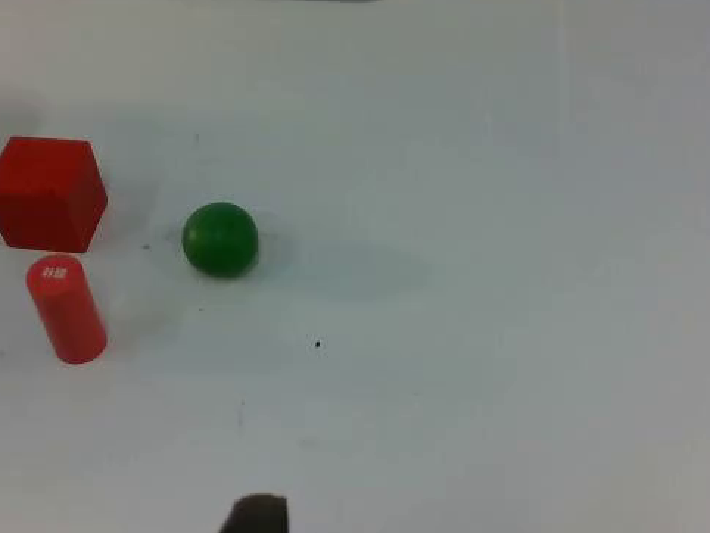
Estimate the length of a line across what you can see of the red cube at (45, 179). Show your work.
True span ≈ 6.5 cm
Endpoints: (41, 249), (48, 139)
Span in pixels = √((48 - 41)² + (249 - 139)²) = 110 px
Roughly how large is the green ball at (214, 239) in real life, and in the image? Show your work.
True span ≈ 4.2 cm
Endpoints: (181, 239), (257, 239)
Span in pixels = 257 - 181 = 76 px
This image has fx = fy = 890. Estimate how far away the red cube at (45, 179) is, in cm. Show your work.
Distance = focal length · true span / span in pixels = 890 · 6.5 / 110 = 52.6 cm
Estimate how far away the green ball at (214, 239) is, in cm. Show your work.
Distance = focal length · true span / span in pixels = 890 · 4.2 / 76 = 49.2 cm
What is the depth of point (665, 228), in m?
0.54
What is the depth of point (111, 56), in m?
0.68
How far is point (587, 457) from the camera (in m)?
0.44
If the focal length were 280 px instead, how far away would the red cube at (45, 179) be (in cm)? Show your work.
Distance = focal length · true span / span in pixels = 280 · 6.5 / 110 = 16.5 cm
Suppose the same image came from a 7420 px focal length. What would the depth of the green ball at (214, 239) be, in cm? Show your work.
Distance = focal length · true span / span in pixels = 7420 · 4.2 / 76 = 410.1 cm
